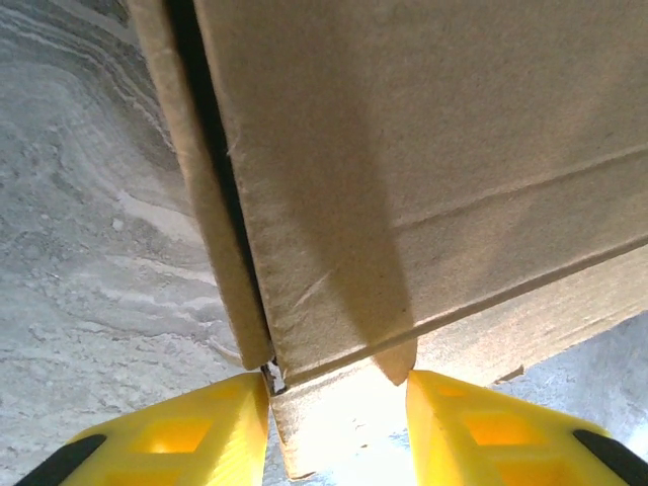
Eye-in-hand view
Operator: Is the box at (430, 162) located on the left relative to the gripper in this image?
Robot: Nope
